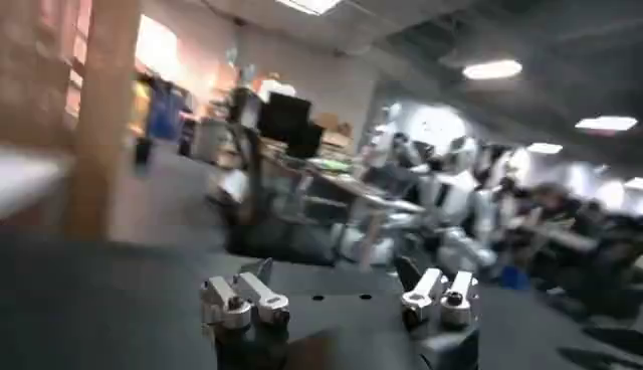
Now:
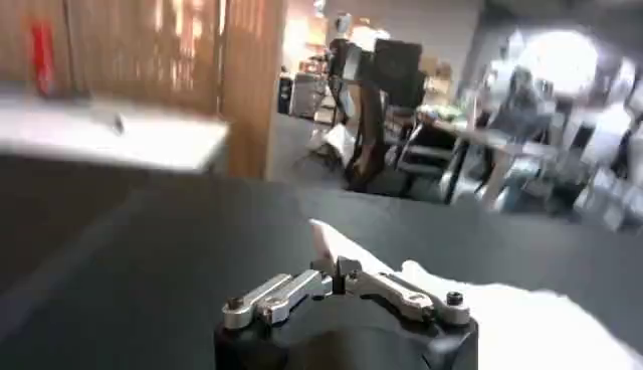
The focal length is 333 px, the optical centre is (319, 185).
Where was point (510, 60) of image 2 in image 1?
[392, 124]
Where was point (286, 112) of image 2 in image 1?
[187, 154]
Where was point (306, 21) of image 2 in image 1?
[217, 68]
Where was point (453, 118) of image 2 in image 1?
[340, 171]
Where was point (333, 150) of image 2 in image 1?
[227, 196]
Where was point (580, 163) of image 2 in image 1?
[439, 219]
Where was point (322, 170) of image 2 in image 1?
[213, 217]
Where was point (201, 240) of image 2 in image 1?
out of view
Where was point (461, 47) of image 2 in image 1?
[361, 110]
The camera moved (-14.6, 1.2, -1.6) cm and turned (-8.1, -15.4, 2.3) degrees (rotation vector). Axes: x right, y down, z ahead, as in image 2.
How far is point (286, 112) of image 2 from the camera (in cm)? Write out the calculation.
In image 1: (187, 154)
Lens distortion: small
Corrected for the turn = (187, 154) rotated by (8.1, 15.4, -2.3) degrees = (279, 112)
Parallax in x = 279 - 286 = -7 px, too small to triangulate
Depth by eye ≈ 701.7 cm
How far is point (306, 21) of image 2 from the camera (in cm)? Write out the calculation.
In image 1: (217, 68)
Lens distortion: small
Corrected for the turn = (217, 68) rotated by (8.1, 15.4, -2.3) degrees = (301, 21)
Parallax in x = 301 - 306 = -5 px, too small to triangulate
Depth by eye ≈ 697.0 cm
